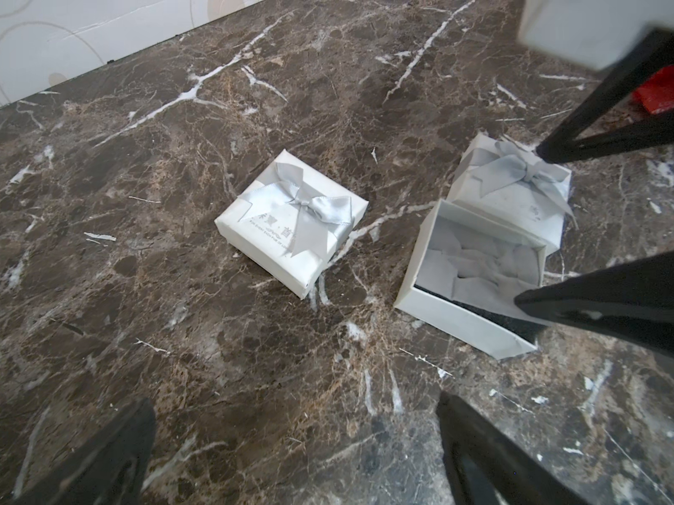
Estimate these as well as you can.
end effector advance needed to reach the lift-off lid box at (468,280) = 0.077 m
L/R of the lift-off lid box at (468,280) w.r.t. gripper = Right
